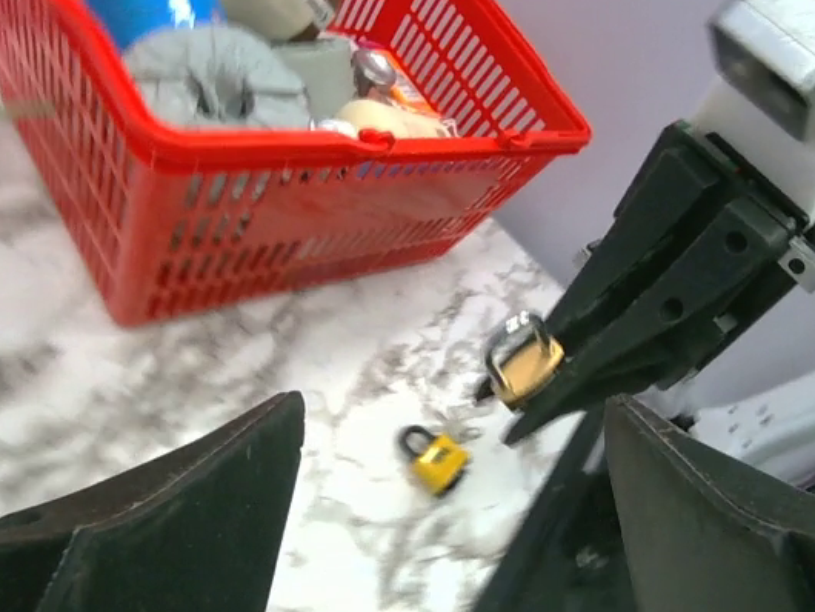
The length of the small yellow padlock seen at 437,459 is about 7 cm.
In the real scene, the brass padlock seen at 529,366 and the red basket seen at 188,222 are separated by 27 cm, point to point.
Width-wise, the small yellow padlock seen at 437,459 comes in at 5 cm.
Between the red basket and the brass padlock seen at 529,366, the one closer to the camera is the brass padlock.
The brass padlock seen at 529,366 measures 3 cm across.
